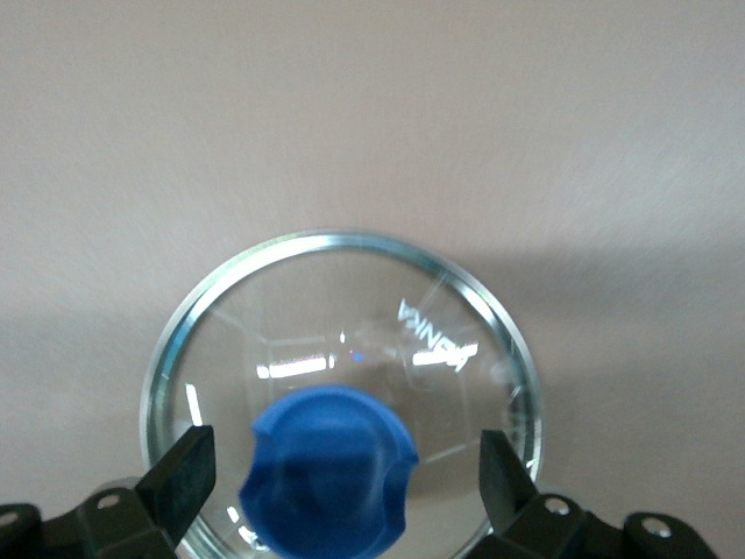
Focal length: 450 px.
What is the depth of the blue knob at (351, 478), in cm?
14.6
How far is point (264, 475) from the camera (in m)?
0.146
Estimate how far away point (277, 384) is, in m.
0.200
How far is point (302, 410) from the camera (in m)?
0.147
